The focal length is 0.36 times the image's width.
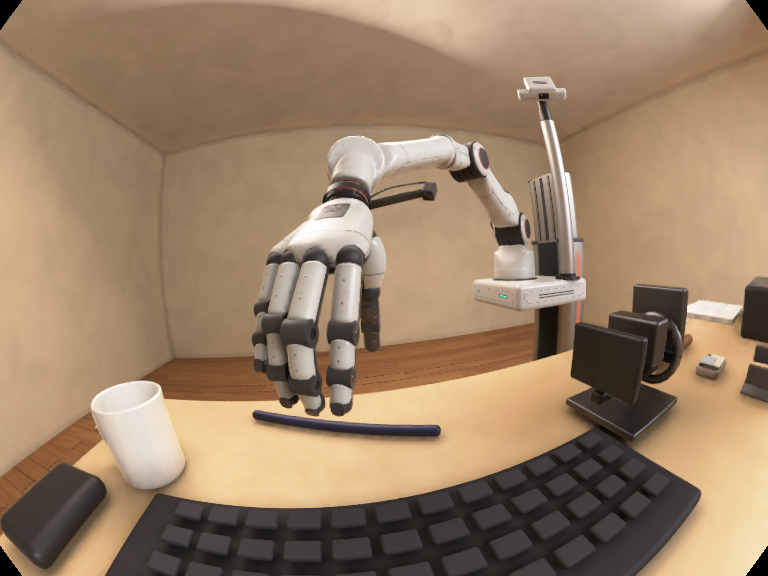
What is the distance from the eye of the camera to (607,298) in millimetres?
2741

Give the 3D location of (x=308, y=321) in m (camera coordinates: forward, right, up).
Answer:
(0.198, -0.055, -0.025)

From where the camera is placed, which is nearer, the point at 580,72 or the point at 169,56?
the point at 169,56

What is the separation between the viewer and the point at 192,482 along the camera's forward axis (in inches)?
7.52

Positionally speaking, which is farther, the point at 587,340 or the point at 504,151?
the point at 504,151

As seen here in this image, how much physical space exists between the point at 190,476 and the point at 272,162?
328.6cm

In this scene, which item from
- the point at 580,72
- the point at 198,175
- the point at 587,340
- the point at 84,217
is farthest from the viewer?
the point at 198,175

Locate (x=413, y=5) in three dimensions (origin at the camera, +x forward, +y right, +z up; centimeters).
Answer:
(113.1, 19.1, 182.8)

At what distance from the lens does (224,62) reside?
1405 millimetres

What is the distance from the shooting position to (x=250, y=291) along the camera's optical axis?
2.90m

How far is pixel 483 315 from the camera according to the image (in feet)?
11.12

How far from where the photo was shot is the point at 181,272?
2.73m

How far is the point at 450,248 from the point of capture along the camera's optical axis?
3249mm

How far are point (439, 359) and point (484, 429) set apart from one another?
2386 millimetres

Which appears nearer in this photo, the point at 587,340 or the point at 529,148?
the point at 587,340

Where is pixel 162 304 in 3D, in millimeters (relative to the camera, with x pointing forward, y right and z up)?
(2662, -2717, -202)

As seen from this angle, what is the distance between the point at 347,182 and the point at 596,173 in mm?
3830

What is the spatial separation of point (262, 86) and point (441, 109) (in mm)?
1893

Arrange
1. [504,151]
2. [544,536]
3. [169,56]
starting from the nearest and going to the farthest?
[544,536] < [169,56] < [504,151]

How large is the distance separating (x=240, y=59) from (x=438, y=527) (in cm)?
258.9

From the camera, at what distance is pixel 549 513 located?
13.2 cm

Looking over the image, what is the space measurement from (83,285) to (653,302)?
10.137ft

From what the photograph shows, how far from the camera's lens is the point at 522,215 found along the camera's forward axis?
854 mm
